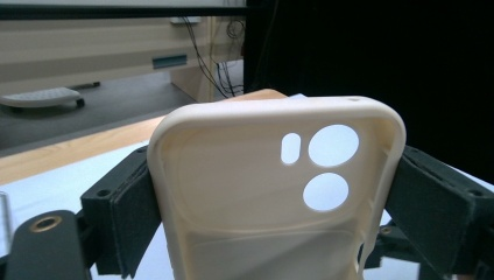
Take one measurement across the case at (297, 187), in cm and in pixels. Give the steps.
Actual size ≈ 7.7 cm
Edges: (155, 187), (388, 187)
Size in pixels = 388 − 155 = 233 px
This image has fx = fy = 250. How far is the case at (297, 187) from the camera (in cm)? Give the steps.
Depth = focal length × actual size / size in pixels = 250 × 7.7 / 233 = 8.3 cm
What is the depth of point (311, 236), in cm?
9.6
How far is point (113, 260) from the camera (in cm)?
6.6
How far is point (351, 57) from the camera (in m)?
1.239
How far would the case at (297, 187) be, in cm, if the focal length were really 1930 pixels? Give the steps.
Depth = focal length × actual size / size in pixels = 1930 × 7.7 / 233 = 63.8 cm
